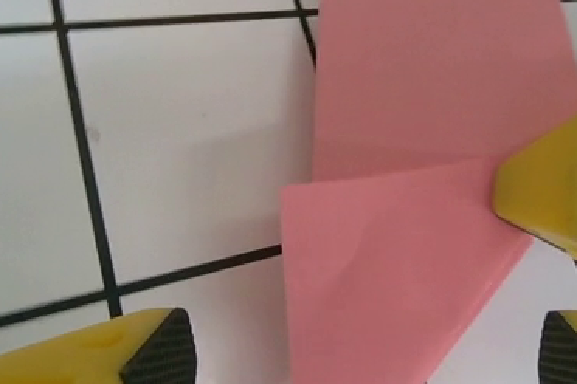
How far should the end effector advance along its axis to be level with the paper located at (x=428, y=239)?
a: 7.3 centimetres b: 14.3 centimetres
a: 7.3 centimetres
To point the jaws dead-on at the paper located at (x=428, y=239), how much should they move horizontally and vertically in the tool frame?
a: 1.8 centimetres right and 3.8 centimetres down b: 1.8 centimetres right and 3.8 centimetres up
a: 1.8 centimetres right and 3.8 centimetres down
